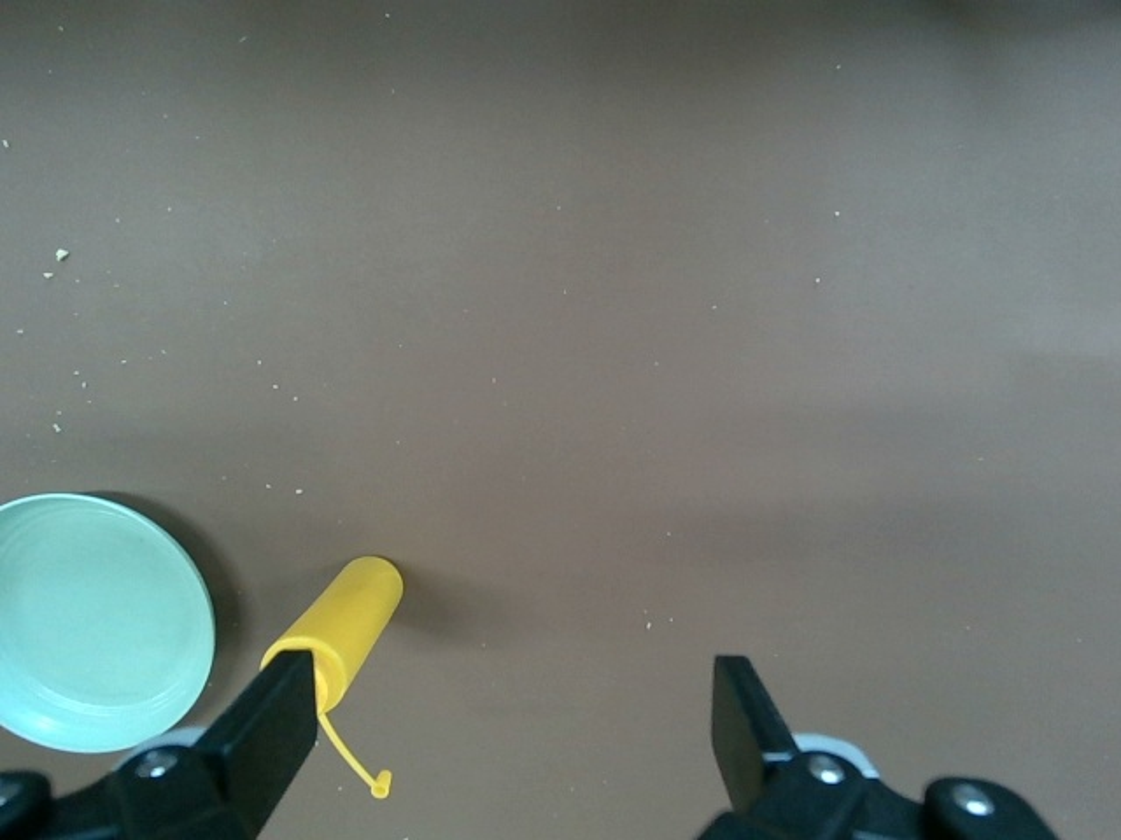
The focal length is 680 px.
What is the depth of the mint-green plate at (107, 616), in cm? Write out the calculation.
Actual size ≈ 19.1 cm
Opposite edges: (107, 501), (107, 751)
Size in the image = 751 − 501 = 250 px
Distance from the camera = focal length × actual size ÷ size in the image = 680 × 19.1 ÷ 250 = 52.0 cm
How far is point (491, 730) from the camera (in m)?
0.518
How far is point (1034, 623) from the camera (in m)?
0.501
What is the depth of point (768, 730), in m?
0.116
